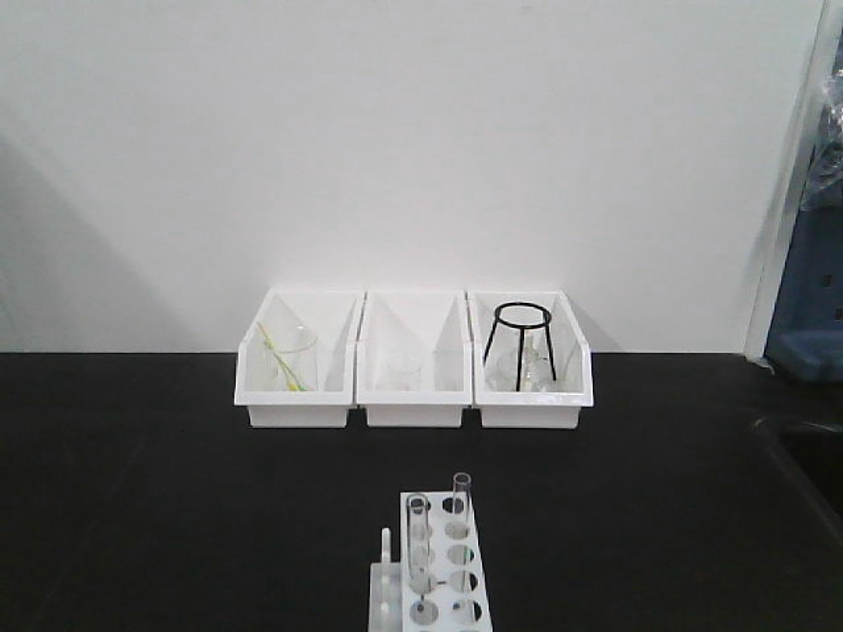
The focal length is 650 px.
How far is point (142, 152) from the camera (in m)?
0.969
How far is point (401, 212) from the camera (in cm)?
99.6
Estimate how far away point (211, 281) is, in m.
1.040
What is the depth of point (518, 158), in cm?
95.9
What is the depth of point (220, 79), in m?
0.922
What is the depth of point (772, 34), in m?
0.878
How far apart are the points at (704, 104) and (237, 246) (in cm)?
72.5
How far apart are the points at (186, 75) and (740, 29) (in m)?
0.774
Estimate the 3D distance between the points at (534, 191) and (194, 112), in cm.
51.3
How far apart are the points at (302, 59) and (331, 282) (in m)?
0.333
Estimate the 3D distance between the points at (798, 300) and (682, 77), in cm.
39.7
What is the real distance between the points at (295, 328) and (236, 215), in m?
0.200
